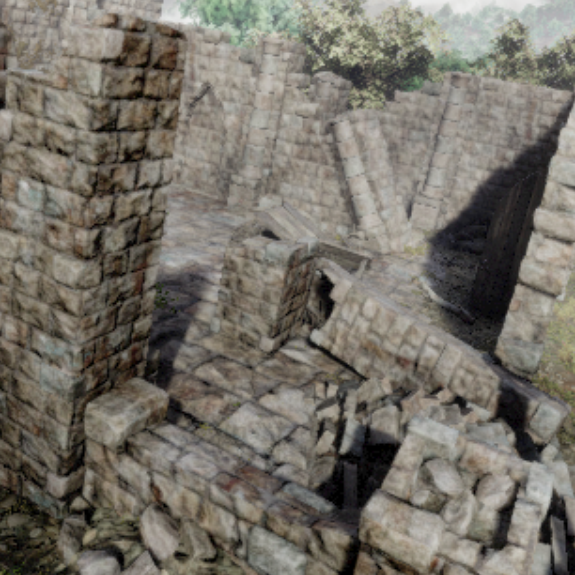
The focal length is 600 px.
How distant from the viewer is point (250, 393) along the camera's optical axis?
1018cm

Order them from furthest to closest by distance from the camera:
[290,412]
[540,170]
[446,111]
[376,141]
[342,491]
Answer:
1. [446,111]
2. [376,141]
3. [540,170]
4. [290,412]
5. [342,491]

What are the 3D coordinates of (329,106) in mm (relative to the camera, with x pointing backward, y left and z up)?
(-24427, -1745, 7618)

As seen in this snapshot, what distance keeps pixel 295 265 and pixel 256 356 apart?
6.03ft

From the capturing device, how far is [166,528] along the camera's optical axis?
21.9ft

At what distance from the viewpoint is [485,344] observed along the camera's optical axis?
13442 mm

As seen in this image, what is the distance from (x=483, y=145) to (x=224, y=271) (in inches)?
587

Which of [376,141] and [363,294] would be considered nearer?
[363,294]

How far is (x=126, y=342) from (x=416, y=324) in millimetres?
5602

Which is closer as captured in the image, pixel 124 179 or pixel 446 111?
pixel 124 179

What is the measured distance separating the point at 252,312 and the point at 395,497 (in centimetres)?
617

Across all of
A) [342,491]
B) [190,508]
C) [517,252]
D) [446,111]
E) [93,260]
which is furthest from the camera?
[446,111]

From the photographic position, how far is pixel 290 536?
6200 mm

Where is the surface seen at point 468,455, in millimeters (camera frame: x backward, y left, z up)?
(-6009, -1721, -1569)

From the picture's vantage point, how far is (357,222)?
19742mm

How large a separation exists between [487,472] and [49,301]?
15.7 feet

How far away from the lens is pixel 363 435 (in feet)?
29.6

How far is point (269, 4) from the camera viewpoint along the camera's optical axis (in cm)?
3522

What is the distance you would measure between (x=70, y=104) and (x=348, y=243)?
12.7 m

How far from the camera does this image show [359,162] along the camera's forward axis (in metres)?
19.3

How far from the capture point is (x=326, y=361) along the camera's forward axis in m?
11.8

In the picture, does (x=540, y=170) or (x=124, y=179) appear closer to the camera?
(x=124, y=179)

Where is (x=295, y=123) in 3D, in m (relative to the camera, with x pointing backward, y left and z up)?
(-20.25, -0.28, 5.72)
